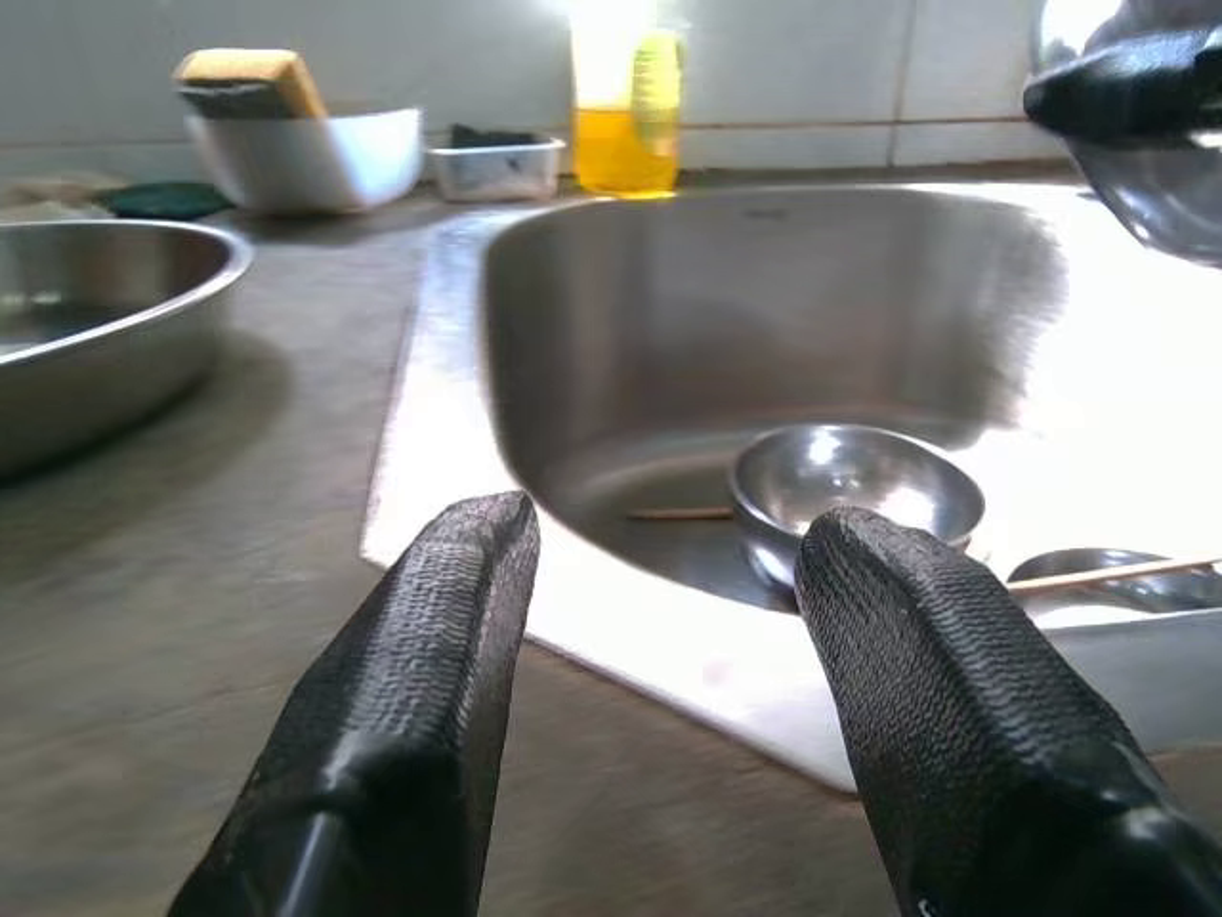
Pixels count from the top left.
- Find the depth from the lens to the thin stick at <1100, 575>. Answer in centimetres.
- 42.5 cm
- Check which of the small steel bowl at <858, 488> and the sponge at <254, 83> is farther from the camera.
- the small steel bowl
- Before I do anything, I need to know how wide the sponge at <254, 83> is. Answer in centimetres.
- 3.3 cm
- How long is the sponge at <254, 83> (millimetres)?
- 74 mm
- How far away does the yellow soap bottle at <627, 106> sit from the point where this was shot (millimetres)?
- 485 mm
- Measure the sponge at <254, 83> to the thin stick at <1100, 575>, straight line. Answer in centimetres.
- 52.5 cm
